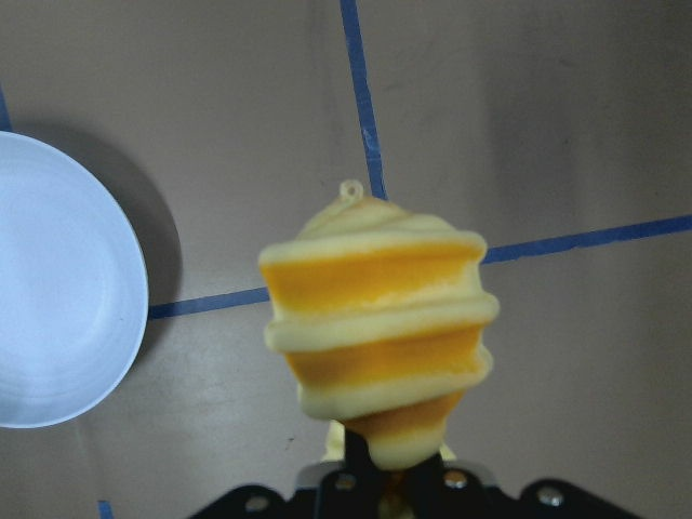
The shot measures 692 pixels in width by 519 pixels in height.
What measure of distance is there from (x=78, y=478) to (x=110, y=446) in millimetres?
40

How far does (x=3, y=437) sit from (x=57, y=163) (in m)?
0.22

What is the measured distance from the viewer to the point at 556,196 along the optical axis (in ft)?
1.09

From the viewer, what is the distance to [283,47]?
0.33 m

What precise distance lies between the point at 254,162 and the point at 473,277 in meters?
0.24

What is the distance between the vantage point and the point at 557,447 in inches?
14.27

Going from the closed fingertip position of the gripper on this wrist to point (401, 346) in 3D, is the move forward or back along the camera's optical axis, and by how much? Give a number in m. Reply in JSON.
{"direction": "back", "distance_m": 0.043}

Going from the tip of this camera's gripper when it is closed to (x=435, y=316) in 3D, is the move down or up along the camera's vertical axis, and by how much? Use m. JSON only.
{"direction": "up", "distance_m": 0.044}

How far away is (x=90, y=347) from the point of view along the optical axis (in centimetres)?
36.0

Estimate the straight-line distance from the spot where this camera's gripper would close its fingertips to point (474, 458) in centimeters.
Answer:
23.8

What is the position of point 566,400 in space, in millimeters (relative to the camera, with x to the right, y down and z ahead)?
(154, 100, 356)

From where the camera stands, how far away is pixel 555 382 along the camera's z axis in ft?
1.16

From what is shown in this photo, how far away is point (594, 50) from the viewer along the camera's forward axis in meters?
0.32

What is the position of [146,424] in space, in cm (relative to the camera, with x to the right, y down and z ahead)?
(-15.0, 12.3, 37.4)

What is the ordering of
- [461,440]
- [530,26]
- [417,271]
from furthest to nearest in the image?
1. [461,440]
2. [530,26]
3. [417,271]

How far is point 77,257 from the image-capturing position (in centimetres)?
35.3

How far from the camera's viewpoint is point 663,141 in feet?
1.06

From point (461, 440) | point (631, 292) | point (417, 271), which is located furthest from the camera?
point (461, 440)

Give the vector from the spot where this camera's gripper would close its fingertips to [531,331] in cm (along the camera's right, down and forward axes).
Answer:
(11.5, -0.8, 18.9)

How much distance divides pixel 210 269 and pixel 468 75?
216 mm

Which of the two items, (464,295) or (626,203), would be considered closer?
(464,295)

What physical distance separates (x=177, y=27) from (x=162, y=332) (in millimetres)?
207

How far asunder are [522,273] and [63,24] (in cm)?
34.7

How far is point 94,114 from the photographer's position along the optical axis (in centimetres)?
33.7

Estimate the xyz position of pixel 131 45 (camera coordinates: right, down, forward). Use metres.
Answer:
(-0.142, -0.140, 0.328)

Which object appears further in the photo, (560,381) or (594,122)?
(560,381)
